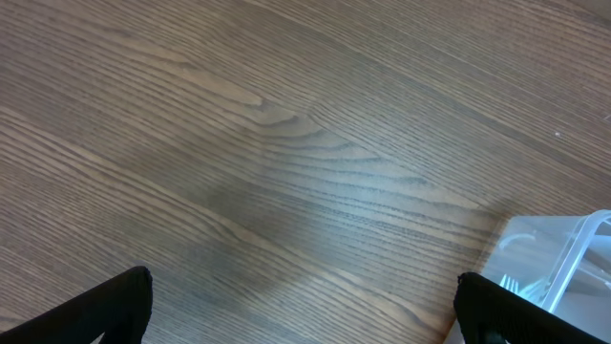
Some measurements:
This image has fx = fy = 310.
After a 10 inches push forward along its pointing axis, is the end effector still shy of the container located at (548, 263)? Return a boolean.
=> false
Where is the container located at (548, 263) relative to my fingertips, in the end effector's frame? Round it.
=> 0.19 meters to the right, 0.10 meters down, 0.11 meters forward
